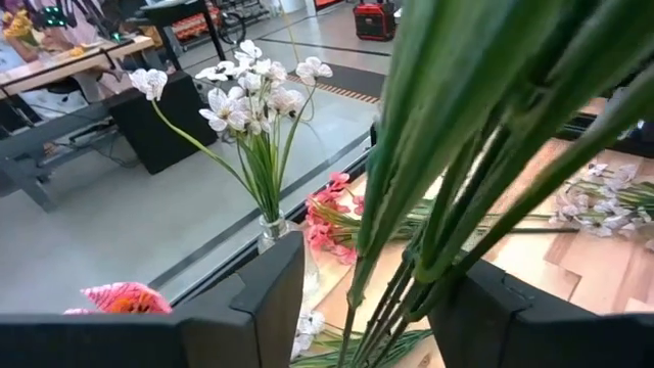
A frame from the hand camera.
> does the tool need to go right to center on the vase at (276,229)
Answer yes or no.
No.
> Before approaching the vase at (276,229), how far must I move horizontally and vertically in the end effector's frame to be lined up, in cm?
Left 7.3 centimetres, down 12.0 centimetres.
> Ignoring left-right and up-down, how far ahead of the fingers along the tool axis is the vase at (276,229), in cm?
About 24.4 centimetres.
